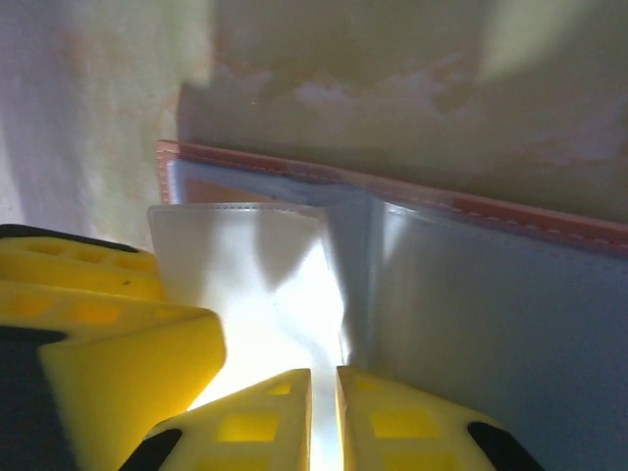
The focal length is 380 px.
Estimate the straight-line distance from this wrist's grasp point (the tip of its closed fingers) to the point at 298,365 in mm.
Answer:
11

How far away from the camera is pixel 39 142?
0.740 feet

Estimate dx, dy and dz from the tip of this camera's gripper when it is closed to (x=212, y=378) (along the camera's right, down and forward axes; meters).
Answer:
(-0.028, -0.001, 0.001)

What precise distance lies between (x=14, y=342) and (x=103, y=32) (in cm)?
12.7

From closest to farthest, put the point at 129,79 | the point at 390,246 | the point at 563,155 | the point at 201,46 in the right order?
the point at 563,155
the point at 390,246
the point at 201,46
the point at 129,79

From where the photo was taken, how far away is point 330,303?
0.09 metres

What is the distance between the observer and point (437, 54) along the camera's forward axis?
68 millimetres

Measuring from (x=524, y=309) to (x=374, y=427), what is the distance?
0.03 metres

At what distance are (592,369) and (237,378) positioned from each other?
0.293 feet

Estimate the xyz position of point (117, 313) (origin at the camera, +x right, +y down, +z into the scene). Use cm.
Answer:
(-4.4, 1.7, 8.3)

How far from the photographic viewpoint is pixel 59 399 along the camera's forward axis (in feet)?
0.21

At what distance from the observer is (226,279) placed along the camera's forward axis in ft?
0.33

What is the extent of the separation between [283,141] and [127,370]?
62 millimetres

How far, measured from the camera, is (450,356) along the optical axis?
0.08m

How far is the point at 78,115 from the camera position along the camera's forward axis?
0.584 feet

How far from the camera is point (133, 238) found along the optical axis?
0.568ft

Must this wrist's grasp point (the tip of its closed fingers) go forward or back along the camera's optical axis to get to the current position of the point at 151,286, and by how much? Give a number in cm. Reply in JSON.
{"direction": "forward", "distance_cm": 1.8}

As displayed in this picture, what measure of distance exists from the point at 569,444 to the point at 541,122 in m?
0.06

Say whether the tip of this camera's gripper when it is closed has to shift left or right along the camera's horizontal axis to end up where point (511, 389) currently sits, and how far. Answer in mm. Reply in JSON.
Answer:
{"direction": "right", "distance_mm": 35}

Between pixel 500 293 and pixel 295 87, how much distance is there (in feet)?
0.21

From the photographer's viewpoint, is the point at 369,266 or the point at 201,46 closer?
the point at 369,266

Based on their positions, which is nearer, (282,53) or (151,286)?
(282,53)

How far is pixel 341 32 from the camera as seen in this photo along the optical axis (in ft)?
0.26

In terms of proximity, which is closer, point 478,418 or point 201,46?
point 478,418

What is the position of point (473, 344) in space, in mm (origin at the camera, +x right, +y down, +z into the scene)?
(31, 21, 74)

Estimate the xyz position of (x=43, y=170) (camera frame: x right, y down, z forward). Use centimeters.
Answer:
(-16.9, -4.1, 23.4)

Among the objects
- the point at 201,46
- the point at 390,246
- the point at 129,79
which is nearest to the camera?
the point at 390,246
